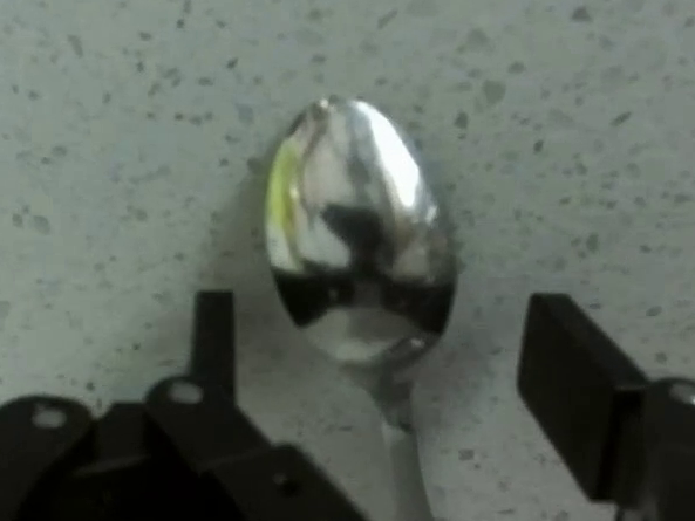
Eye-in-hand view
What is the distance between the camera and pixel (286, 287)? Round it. Approx. 16 cm.
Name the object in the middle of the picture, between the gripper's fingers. A shiny metal spoon
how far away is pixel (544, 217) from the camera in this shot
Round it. Approx. 17 cm.
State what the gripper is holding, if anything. Nothing; it's open
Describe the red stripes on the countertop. The countertop has no red stripes; it is pale grey with darker grey speckles.
